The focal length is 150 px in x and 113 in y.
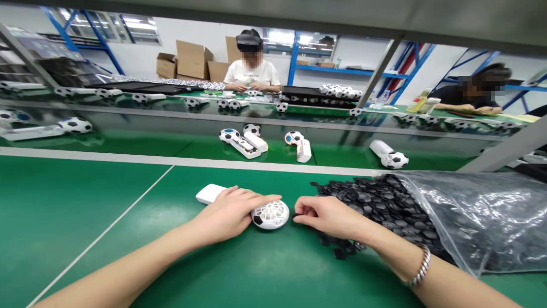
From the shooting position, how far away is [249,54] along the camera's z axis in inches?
43.92

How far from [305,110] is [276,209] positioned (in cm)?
110.6

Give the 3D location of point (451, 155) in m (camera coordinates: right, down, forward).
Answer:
(0.690, 0.009, 0.566)

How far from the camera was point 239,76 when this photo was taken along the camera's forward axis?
1.337 metres

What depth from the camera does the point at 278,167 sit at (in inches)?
15.58

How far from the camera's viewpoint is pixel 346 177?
393mm

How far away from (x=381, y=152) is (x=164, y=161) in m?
0.636

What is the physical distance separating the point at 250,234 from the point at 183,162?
0.291 metres

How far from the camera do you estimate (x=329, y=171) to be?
393mm

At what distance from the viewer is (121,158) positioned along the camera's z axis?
1.375 feet

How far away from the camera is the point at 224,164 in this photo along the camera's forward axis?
406 millimetres

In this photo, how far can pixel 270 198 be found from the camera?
24.8 cm

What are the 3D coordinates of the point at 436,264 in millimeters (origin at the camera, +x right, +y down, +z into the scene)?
(191, 172, 161)

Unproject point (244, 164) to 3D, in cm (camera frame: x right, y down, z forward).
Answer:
(-7.6, 3.8, 40.6)

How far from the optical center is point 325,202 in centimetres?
22.0

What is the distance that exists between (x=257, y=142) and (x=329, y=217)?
0.344 meters

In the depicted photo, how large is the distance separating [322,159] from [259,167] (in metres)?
1.067
